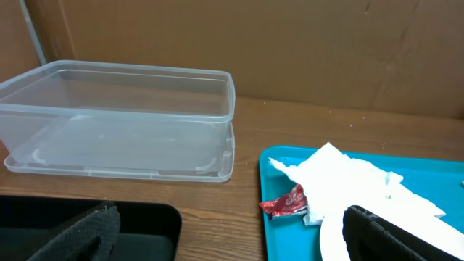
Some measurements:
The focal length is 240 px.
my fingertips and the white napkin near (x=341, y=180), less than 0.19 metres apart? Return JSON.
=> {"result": false}
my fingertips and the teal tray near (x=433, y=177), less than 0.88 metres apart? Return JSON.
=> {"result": true}
